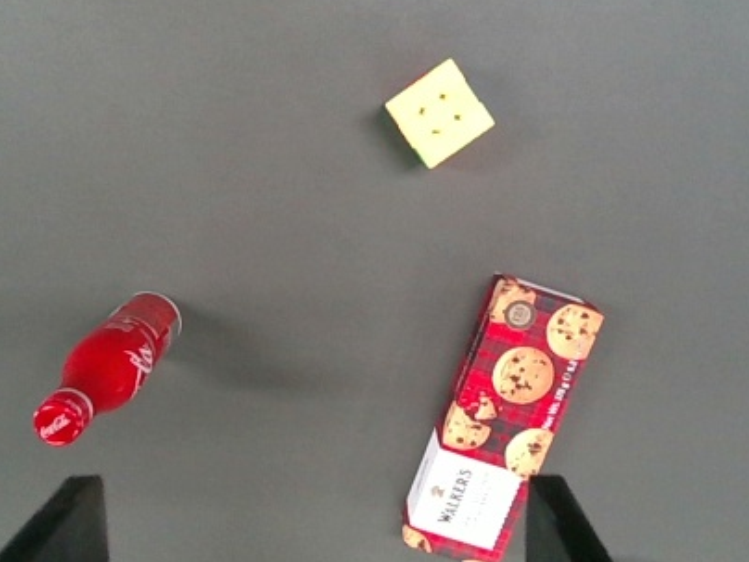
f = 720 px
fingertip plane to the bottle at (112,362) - 0.31m
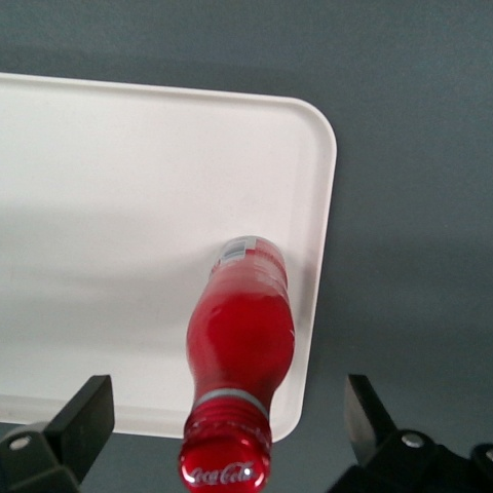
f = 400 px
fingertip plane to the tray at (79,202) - 0.14m
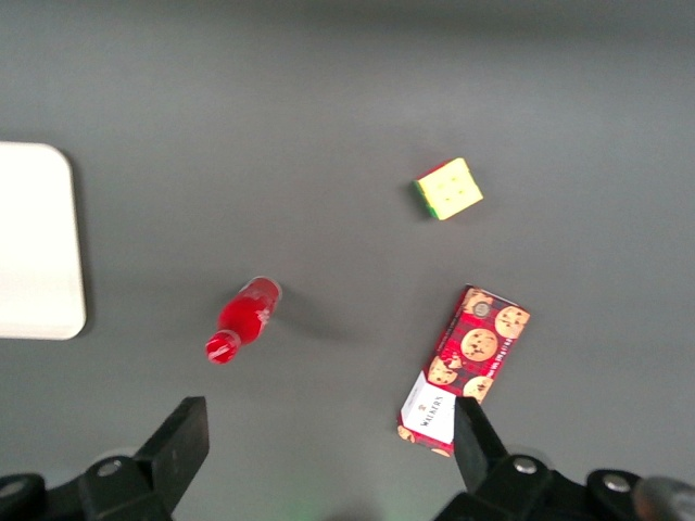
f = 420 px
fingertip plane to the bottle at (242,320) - 0.30m
